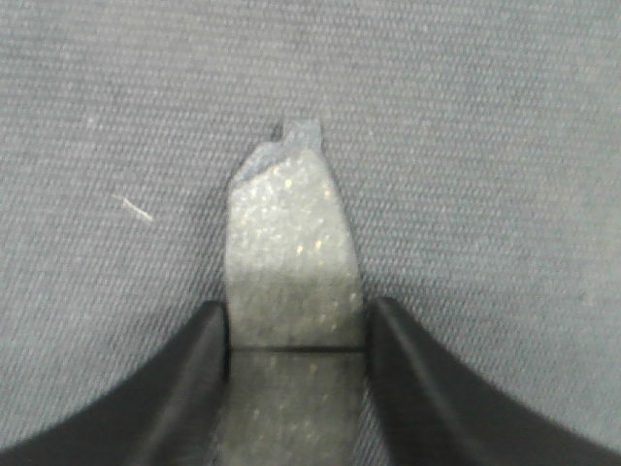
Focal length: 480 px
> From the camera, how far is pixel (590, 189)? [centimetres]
12.6
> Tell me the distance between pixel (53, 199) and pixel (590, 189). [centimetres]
13.9
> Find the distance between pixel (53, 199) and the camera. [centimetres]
12.2
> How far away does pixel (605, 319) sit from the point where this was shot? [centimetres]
12.7
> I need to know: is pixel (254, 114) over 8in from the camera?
no
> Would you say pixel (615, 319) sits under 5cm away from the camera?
no
